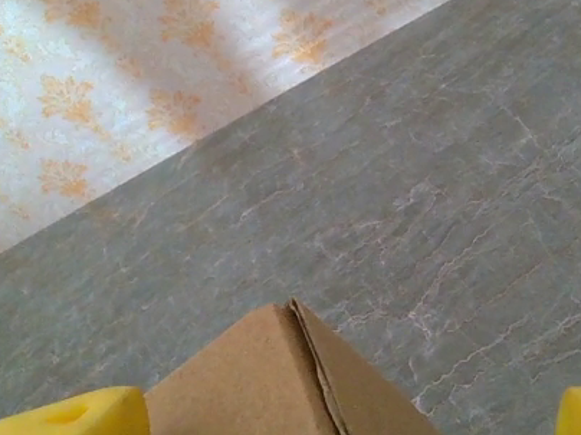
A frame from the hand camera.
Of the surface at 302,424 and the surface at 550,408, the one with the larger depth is the surface at 550,408.
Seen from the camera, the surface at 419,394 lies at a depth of 23.8 cm.
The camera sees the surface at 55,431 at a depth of 8.0 cm.
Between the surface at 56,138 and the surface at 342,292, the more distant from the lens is the surface at 56,138.
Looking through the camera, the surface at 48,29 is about 49.2 cm away.
